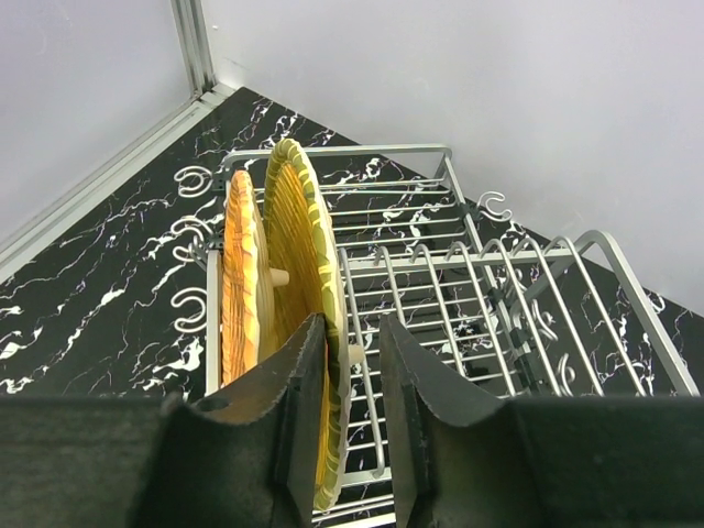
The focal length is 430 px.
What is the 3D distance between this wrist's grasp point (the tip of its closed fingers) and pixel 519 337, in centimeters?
35.7

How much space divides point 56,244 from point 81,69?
22.9 cm

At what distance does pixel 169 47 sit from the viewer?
25.81 inches

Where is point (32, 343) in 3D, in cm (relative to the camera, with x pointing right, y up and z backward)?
(-35.3, -8.2, -46.4)

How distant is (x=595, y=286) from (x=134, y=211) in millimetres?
644

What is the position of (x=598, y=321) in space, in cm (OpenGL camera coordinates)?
(32.8, -7.2, -57.8)

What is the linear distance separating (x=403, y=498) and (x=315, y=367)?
0.04m

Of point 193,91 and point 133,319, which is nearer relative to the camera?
point 133,319

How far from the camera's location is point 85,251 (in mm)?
530

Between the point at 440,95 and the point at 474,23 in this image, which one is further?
the point at 440,95

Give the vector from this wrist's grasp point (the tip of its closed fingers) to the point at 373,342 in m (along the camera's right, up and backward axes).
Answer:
(0.022, -0.069, -0.369)

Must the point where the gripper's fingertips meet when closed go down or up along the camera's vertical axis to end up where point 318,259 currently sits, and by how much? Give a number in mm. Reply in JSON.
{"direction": "up", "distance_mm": 23}

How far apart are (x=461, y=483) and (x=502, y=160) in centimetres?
58.6

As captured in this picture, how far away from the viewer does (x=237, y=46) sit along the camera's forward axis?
66.5 centimetres

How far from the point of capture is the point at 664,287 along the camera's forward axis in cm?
60.1

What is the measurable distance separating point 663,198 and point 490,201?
216 mm

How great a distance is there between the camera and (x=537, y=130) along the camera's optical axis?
0.52 metres

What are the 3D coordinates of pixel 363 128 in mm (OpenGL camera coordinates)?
(11, 215, -659)

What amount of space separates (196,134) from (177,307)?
0.29 metres

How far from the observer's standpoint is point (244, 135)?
666 millimetres

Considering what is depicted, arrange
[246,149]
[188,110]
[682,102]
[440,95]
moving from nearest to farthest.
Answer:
[682,102], [440,95], [246,149], [188,110]

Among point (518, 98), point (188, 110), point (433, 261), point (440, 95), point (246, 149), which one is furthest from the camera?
point (188, 110)

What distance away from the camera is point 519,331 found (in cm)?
45.9

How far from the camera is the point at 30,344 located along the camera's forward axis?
0.46 metres

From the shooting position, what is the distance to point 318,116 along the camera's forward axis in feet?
2.26

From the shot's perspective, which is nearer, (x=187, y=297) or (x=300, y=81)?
(x=187, y=297)

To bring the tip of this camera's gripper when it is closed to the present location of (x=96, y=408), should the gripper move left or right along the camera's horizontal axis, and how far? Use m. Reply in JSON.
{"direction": "left", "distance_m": 0.019}
